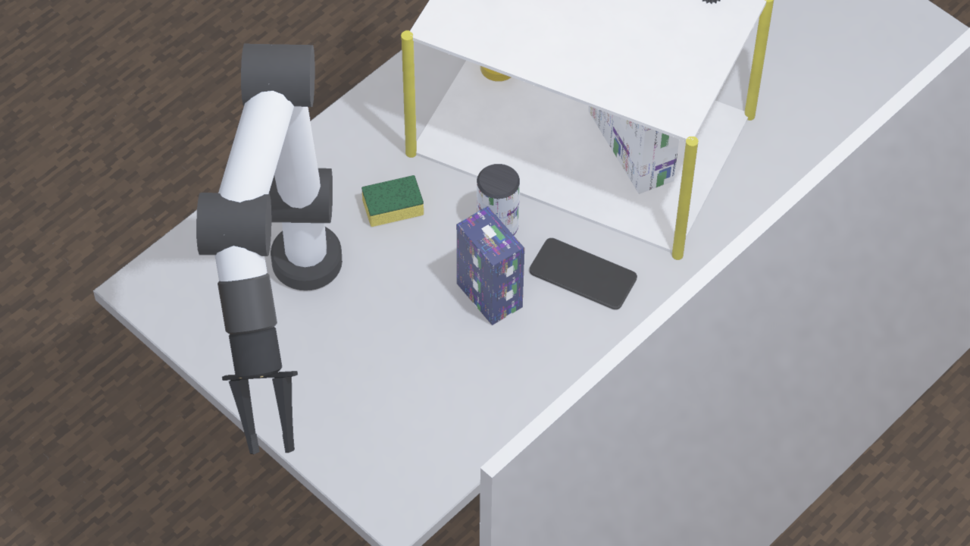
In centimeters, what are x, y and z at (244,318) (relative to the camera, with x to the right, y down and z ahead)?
(-31.4, 5.9, 311.1)

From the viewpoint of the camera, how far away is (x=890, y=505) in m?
4.192

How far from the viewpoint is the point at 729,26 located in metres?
3.571

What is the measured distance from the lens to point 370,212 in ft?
12.106

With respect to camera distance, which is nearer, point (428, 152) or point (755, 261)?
point (755, 261)

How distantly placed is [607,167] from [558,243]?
0.168 meters

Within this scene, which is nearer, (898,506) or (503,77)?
(503,77)

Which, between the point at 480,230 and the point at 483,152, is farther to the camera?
the point at 483,152

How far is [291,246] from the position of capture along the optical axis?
3600mm

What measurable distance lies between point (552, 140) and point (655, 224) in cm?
22.7

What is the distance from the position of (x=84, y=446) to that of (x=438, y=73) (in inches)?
38.12

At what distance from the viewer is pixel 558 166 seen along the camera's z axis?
12.393 feet

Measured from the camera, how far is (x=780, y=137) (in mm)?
3822

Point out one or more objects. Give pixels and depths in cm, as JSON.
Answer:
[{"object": "box", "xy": [489, 265], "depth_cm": 349.3}, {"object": "phone", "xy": [583, 273], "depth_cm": 366.2}]

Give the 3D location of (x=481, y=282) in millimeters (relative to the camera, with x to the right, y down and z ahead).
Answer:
(-5, 14, 3560)

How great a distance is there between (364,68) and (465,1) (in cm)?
116.2

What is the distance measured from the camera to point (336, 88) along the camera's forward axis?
4710 millimetres

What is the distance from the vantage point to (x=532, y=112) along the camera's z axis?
12.591ft
